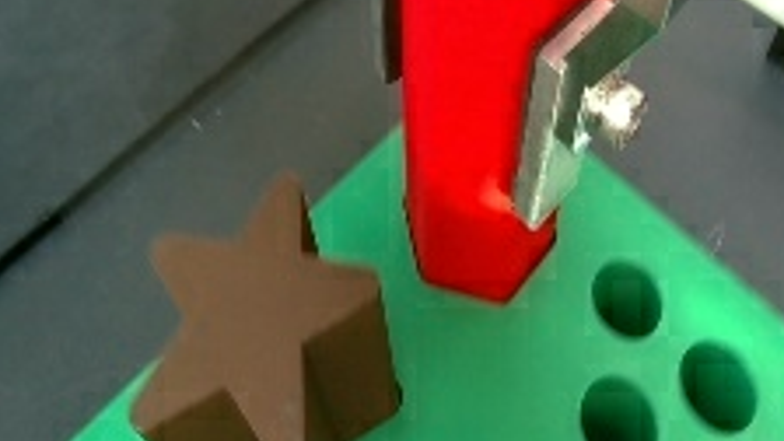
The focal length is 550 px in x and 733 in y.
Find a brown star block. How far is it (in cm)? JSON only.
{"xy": [260, 355], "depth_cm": 11.4}
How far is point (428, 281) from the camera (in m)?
0.178
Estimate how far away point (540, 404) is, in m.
0.159
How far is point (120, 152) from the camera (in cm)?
26.8
